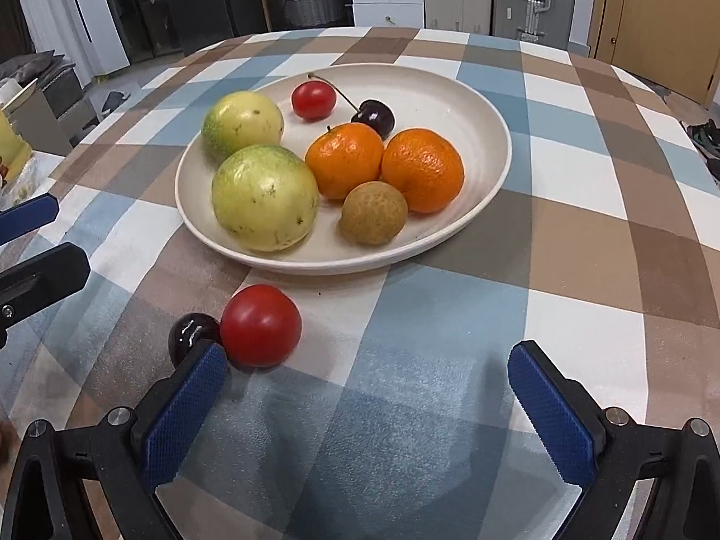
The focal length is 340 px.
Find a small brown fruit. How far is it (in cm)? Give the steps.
Location: (374, 209)
Endpoints: (366, 245), (382, 182)
Size in pixels = sqrt((382 - 366)**2 + (245 - 182)**2) = 65 px
Real size ~ 2.9 cm
Depth = focal length * real size / size in pixels = 340 * 2.9 / 65 = 15.2 cm
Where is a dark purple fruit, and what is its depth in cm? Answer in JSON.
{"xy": [371, 113], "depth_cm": 19.6}
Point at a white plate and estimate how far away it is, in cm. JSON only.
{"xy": [421, 98], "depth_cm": 23.6}
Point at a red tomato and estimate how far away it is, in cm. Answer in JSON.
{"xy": [260, 322], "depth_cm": 11.6}
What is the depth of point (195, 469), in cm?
10.7
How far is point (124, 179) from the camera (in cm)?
24.8
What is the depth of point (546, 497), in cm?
8.8
